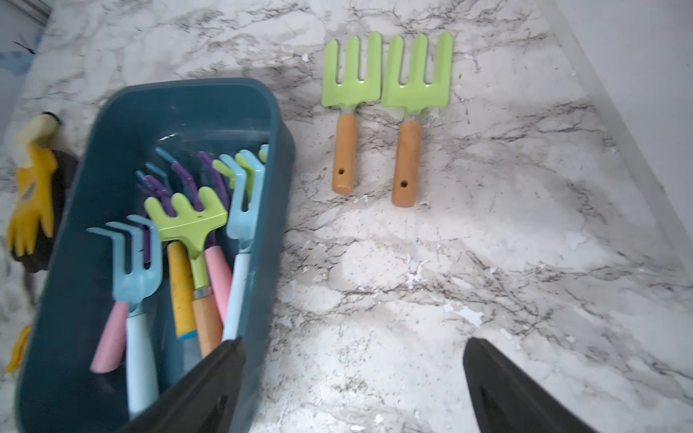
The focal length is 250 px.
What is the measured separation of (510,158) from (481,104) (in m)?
0.060

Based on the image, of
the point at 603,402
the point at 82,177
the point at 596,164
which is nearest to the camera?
the point at 603,402

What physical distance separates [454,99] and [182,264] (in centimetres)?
34.3

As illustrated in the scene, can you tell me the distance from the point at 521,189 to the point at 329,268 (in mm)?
197

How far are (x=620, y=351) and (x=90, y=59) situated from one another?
78.2 cm

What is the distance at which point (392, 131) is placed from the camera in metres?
0.269

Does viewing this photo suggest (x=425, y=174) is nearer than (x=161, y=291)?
Yes

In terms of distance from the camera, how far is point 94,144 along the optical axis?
280mm

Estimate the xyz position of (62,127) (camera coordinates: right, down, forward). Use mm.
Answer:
(-477, -139, 414)

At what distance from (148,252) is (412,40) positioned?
390 millimetres

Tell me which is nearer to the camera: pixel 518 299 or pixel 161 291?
pixel 518 299

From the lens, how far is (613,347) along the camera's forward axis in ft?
0.630

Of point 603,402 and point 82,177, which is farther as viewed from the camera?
point 82,177

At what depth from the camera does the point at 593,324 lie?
197 millimetres

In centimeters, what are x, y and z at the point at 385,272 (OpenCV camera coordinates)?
(3.9, 5.2, 24.4)

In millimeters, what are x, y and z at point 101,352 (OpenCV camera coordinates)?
(-284, 147, 287)

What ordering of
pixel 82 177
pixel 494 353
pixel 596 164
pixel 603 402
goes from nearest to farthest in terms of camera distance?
pixel 494 353
pixel 603 402
pixel 596 164
pixel 82 177

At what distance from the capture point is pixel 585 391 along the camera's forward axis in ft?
0.630

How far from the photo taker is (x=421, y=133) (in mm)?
246

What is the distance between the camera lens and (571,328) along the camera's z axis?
20.1 cm

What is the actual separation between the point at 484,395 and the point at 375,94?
267 millimetres

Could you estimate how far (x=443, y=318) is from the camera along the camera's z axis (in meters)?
0.225

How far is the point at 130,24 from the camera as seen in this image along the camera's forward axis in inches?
16.35
